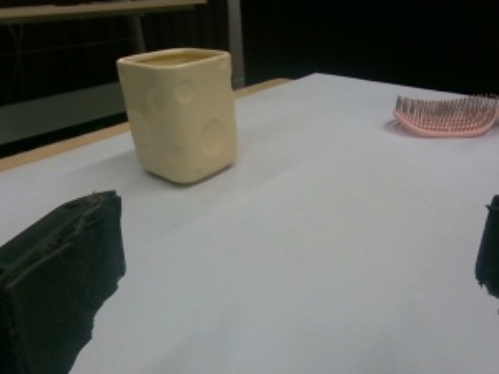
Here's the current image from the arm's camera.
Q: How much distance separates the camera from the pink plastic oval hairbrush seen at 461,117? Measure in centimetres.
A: 43.8 cm from the camera.
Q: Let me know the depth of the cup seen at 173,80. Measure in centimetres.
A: I'd estimate 28.7 cm.
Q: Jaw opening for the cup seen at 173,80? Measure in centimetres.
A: I'd estimate 9.7 cm.
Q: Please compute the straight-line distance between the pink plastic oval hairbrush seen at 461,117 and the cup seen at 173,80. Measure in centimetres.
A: I'd say 34.7 cm.
